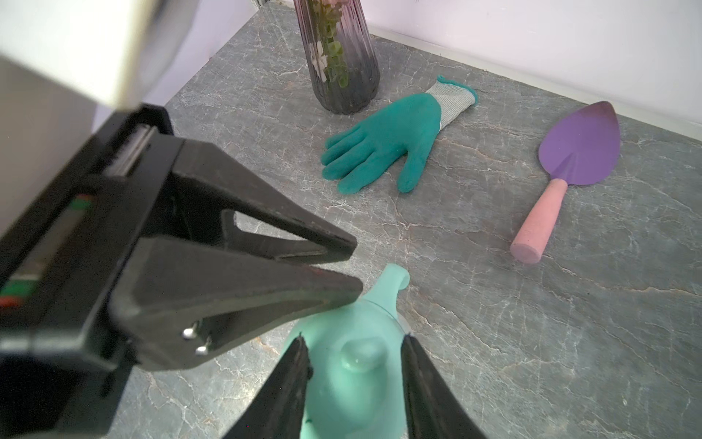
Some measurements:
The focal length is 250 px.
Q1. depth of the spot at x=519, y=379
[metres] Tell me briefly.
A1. From the lens, the spot at x=519, y=379 is about 0.228 m away.

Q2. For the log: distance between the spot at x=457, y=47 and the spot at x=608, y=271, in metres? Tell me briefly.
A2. The spot at x=608, y=271 lies at a distance from the spot at x=457, y=47 of about 0.336 m.

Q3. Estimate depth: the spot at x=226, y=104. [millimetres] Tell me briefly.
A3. The camera is separated from the spot at x=226, y=104 by 449 mm.

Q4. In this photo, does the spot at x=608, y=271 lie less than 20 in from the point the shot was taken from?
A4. yes

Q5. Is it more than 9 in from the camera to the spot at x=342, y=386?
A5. no

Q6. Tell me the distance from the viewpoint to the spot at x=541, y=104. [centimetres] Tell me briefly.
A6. From the lens, the spot at x=541, y=104 is about 32.3 cm away.

